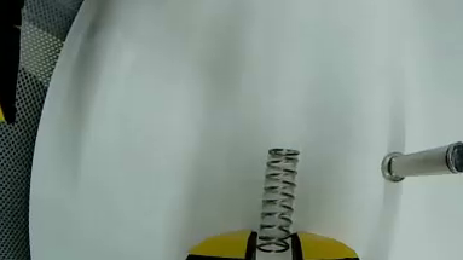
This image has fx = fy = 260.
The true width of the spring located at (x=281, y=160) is 1.5 cm.
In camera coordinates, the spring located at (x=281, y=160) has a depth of 12.7 cm.
